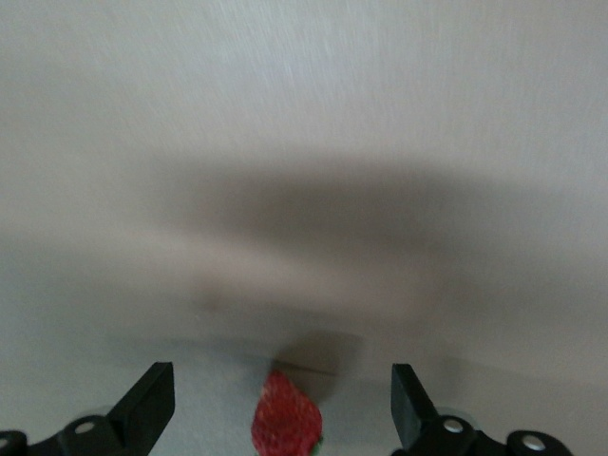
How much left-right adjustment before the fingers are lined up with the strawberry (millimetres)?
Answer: 2 mm right
